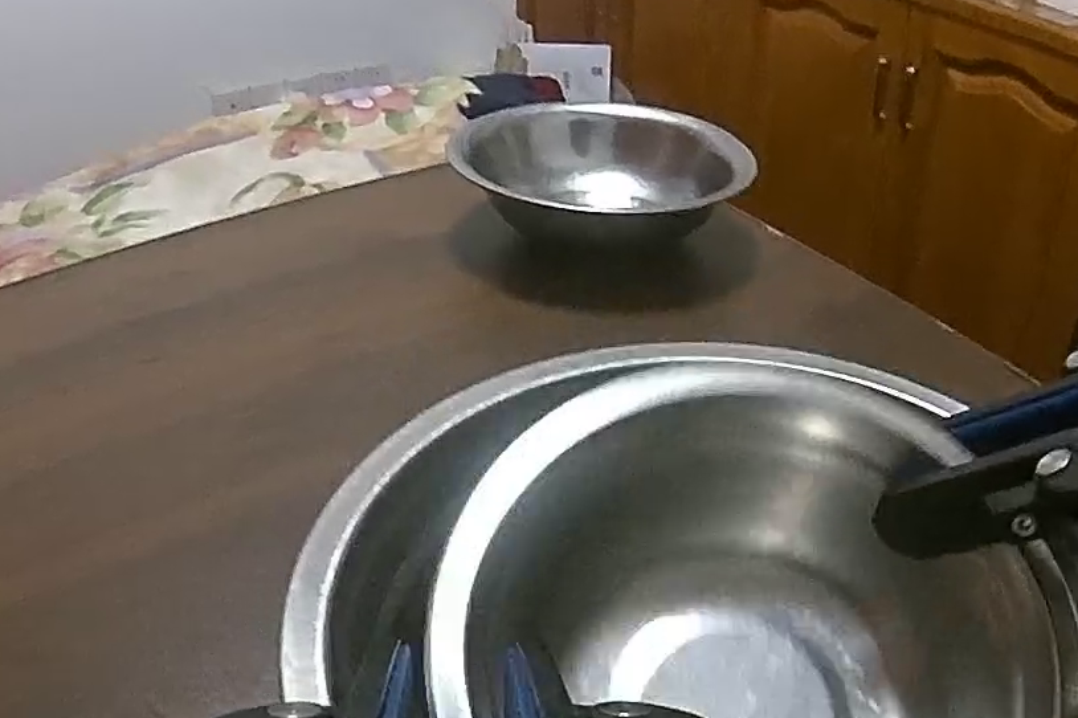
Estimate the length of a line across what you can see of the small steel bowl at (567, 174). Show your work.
True size ≈ 12.3 cm
Edges: (464, 176), (754, 176)
Size in pixels = 754 − 464 = 290 px
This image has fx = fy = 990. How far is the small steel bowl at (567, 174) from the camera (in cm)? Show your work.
Distance = focal length × true size / size in pixels = 990 × 12.3 / 290 = 42.0 cm
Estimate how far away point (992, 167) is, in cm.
120.4
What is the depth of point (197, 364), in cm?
35.3
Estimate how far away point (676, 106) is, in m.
1.83
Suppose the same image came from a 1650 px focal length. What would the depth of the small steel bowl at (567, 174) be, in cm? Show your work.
Distance = focal length × true size / size in pixels = 1650 × 12.3 / 290 = 70.0 cm
